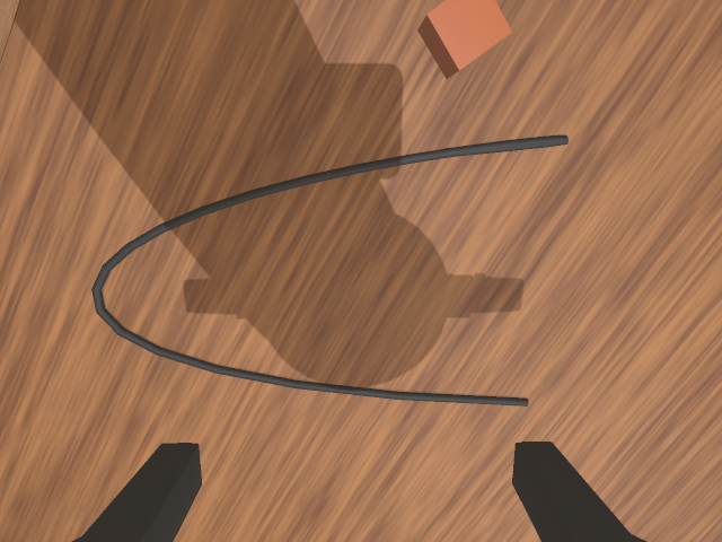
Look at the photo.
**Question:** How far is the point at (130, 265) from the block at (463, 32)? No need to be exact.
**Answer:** approximately 233 millimetres

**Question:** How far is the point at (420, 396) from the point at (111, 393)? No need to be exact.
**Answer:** approximately 211 millimetres

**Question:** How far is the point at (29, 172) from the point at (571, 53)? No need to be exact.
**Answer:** approximately 319 millimetres

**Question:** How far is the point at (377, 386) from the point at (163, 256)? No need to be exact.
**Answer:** approximately 164 millimetres

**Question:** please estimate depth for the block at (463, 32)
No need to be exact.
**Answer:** approximately 213 millimetres

